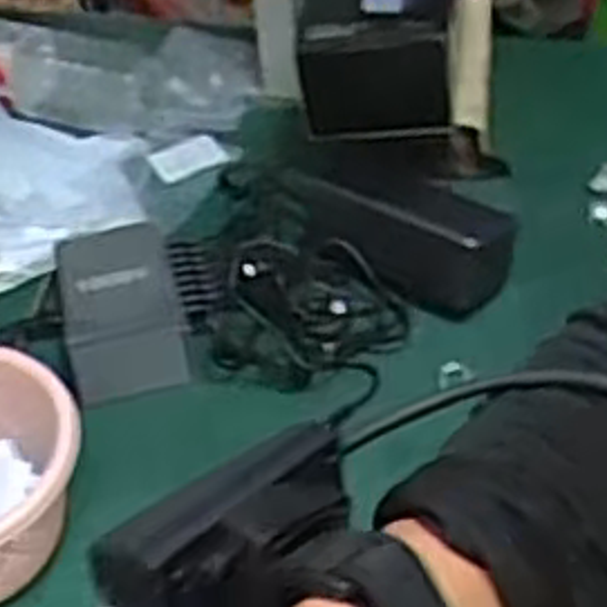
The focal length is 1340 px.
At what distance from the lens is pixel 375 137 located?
0.920 meters

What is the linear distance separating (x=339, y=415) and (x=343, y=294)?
0.319 ft

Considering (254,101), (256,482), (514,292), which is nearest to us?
(256,482)

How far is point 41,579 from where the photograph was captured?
2.300ft

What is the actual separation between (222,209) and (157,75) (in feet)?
0.557

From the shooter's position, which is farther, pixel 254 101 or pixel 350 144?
pixel 254 101

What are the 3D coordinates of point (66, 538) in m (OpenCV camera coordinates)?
(-0.127, 0.126, 0.707)

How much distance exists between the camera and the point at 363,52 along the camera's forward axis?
88.3 centimetres

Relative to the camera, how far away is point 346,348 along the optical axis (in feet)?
2.691

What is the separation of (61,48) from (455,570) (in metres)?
0.773

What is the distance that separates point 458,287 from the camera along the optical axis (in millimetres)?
860

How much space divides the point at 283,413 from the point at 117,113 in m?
0.331

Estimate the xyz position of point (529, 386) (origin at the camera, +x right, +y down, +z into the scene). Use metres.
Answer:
(0.063, 0.023, 0.380)

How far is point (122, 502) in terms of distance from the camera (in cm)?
74.0

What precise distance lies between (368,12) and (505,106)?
0.132 metres

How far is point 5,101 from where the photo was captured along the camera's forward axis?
101.1cm

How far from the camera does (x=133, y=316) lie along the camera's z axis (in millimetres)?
809

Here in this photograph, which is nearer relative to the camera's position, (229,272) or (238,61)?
(229,272)

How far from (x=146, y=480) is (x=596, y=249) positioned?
327mm

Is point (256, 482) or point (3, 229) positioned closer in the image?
point (256, 482)

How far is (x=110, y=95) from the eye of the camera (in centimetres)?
101.5

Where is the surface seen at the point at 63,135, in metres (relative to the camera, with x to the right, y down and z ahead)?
(-0.182, -0.127, 1.006)

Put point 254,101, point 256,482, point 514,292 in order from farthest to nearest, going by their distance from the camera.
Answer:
point 254,101, point 514,292, point 256,482
